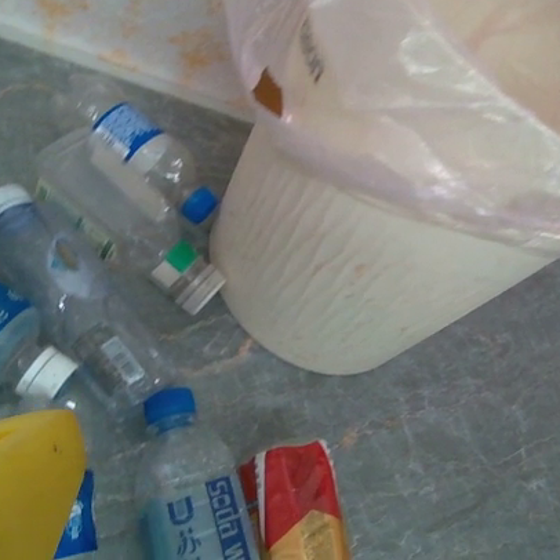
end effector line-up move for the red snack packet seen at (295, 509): 29 mm to the left, then 229 mm down
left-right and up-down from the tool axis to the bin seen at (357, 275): 9 mm to the right, then 104 mm down
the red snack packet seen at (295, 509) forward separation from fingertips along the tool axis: 158 mm
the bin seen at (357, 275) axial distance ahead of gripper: 235 mm
